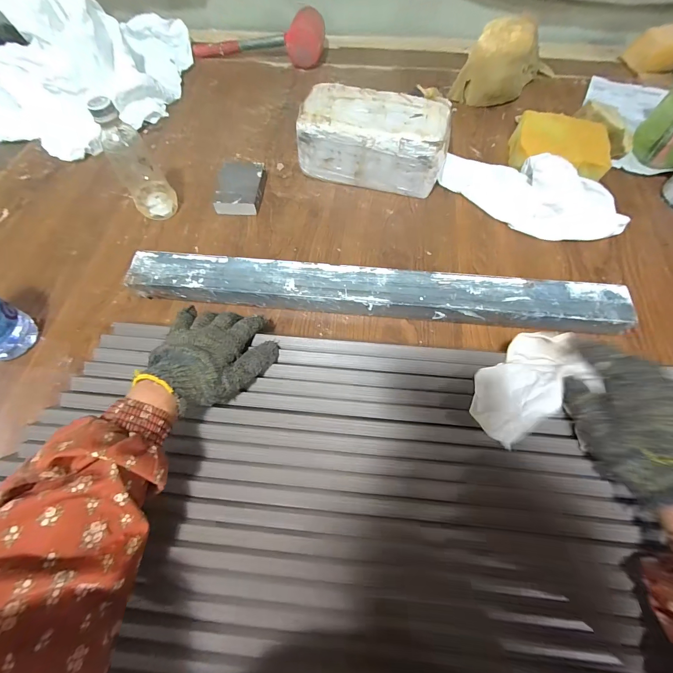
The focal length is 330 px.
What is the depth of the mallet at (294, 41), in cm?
73.7
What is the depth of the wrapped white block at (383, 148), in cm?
53.9
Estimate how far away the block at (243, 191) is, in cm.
55.0
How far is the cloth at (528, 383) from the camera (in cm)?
33.5
